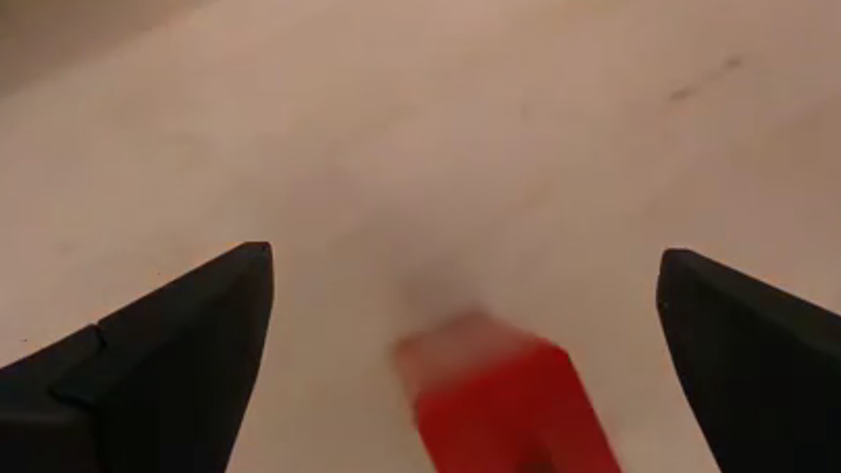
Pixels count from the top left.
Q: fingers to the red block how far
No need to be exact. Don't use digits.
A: Three centimetres
